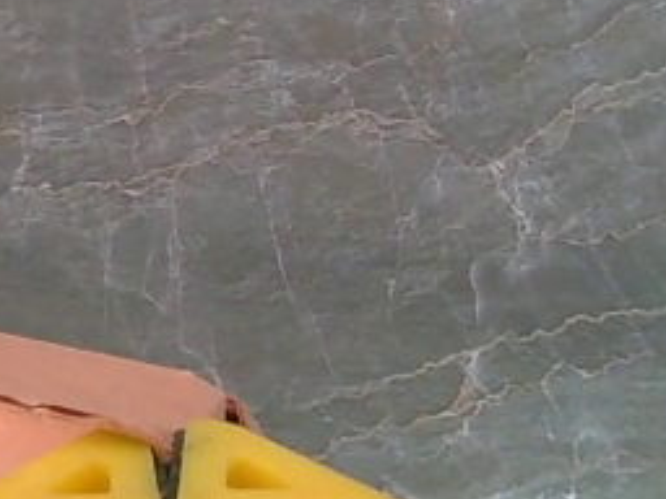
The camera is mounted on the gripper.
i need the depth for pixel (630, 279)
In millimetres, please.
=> Approx. 232 mm.
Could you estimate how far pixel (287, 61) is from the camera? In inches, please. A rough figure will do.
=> Approx. 10 in.
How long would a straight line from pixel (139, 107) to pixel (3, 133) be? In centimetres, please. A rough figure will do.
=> Approx. 4 cm.
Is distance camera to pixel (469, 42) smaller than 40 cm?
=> Yes.
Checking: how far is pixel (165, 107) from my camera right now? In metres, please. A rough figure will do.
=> Approx. 0.25 m.
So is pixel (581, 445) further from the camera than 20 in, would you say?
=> No.
